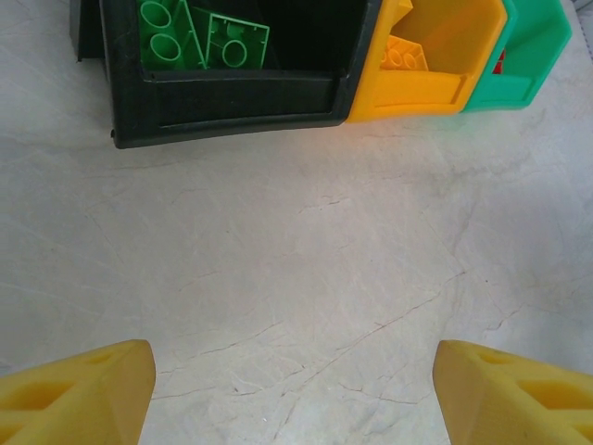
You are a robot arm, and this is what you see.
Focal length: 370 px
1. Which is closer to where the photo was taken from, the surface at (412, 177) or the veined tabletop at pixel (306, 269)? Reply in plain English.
Between the veined tabletop at pixel (306, 269) and the surface at (412, 177), the nearer to the camera turns out to be the veined tabletop at pixel (306, 269).
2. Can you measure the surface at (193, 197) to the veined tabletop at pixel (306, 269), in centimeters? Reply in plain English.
From the surface at (193, 197) to the veined tabletop at pixel (306, 269) it is 7.2cm.
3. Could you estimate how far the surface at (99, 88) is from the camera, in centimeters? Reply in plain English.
By my estimate, the surface at (99, 88) is 16.5cm from the camera.
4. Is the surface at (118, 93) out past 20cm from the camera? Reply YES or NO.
NO
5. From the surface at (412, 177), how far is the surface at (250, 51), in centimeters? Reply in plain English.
The direct distance between the surface at (412, 177) and the surface at (250, 51) works out to 14.8cm.
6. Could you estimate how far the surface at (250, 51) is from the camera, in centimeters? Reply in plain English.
The surface at (250, 51) has a depth from the camera of 18.8cm.
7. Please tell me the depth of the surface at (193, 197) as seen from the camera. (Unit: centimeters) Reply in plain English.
The surface at (193, 197) is at a depth of 17.6cm.
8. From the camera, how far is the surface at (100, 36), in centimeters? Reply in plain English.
Relative to the camera, the surface at (100, 36) sits at a depth of 14.7cm.
